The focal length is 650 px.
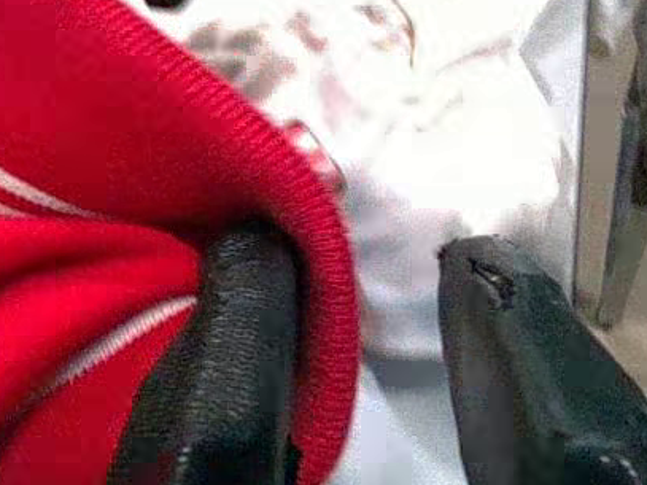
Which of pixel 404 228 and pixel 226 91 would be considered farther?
pixel 404 228

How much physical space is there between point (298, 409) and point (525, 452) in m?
0.035

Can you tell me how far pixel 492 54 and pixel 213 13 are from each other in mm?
129

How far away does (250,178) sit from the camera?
85mm

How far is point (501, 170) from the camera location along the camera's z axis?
0.248 metres

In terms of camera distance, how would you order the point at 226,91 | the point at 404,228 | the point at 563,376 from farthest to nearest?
the point at 404,228, the point at 226,91, the point at 563,376

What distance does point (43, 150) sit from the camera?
9.9 centimetres

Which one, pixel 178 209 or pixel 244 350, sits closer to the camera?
pixel 244 350

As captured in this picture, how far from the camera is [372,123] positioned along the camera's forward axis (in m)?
0.259

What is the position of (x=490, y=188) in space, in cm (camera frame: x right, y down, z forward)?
(6.3, -2.0, 24.2)

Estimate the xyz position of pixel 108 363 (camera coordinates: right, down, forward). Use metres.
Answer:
(-0.031, 0.018, 0.094)

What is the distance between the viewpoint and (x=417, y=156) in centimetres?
24.8

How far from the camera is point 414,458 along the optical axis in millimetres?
214

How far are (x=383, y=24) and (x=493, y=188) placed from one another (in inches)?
4.01

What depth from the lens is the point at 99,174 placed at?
9.7cm

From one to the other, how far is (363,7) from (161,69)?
0.234 meters

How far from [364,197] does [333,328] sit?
0.155 meters

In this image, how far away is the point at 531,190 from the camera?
24.8 centimetres

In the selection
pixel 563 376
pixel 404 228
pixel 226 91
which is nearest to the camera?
pixel 563 376

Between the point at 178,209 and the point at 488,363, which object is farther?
the point at 178,209

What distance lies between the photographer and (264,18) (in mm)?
295

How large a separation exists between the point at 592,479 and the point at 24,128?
0.091 meters

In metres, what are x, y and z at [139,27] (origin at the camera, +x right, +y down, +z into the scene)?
(-0.026, -0.030, 0.087)
